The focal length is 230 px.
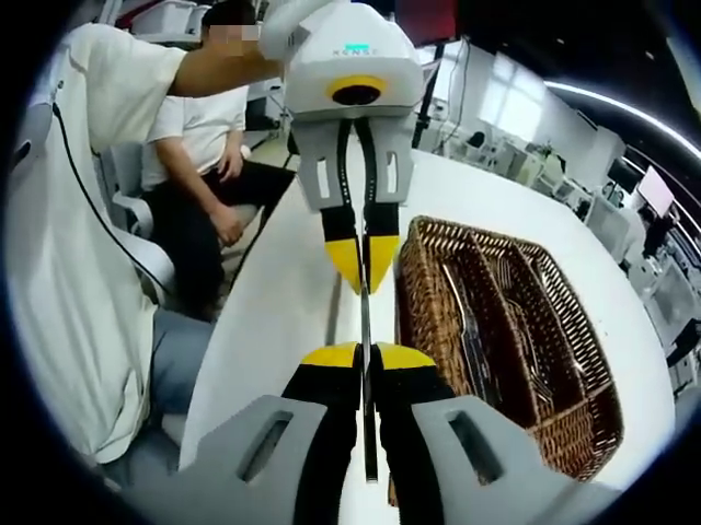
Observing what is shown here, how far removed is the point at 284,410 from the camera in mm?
56

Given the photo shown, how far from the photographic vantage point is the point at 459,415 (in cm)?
5.5

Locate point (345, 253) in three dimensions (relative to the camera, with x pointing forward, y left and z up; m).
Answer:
(0.152, 0.010, -0.003)

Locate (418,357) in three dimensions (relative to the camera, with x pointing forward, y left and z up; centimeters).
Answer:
(9.5, -2.6, -4.9)

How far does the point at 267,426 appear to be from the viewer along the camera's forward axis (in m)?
0.049

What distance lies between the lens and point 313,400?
65 mm

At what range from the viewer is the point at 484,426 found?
46 mm

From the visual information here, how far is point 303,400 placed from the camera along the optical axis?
6.4 cm

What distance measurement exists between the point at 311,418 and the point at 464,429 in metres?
0.047

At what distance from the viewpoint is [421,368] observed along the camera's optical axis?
0.284 ft

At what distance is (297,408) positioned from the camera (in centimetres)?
5.8

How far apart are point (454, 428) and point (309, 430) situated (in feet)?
0.152

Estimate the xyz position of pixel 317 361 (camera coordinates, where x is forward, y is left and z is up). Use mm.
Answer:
(90, 19, -48)

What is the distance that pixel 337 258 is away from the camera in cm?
15.3
